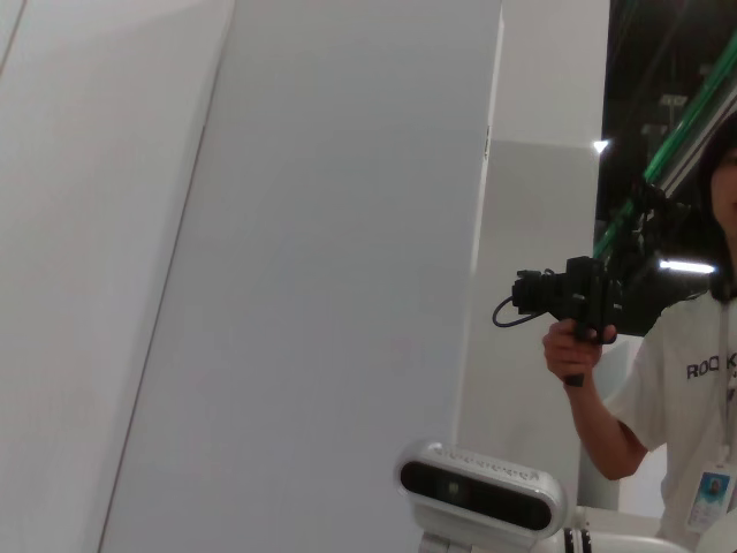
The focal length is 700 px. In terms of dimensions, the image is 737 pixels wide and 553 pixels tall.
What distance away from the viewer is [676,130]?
14.230ft

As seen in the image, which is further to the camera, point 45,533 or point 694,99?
point 694,99

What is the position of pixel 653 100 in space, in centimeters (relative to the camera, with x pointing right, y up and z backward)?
(192.2, 117.7, -464.7)

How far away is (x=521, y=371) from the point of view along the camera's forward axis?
1.86 metres

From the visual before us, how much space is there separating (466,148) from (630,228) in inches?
21.63

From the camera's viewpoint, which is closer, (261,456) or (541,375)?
(261,456)

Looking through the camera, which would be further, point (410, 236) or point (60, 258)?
point (410, 236)

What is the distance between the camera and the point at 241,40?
3.292 feet

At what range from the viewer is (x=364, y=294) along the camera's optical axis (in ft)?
2.90

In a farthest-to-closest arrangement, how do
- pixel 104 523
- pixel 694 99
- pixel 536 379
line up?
pixel 694 99, pixel 536 379, pixel 104 523

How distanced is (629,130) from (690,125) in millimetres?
855

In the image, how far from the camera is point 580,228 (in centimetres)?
196.6

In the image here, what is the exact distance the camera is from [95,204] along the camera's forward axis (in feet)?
2.42

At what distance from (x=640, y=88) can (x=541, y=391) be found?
341.4 cm

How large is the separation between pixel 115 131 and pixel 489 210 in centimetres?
140.2

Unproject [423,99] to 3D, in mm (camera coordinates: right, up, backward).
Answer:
(85, 244, -952)

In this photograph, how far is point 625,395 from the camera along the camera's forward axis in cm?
117.9

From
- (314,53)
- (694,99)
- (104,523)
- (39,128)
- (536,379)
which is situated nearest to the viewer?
(39,128)

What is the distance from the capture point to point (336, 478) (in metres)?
0.83

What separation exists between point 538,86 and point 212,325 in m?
1.55

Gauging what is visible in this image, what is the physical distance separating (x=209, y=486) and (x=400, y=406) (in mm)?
245

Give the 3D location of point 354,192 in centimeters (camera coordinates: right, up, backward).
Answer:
(-0.8, 11.5, -92.2)

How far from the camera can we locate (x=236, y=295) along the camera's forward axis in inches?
35.21
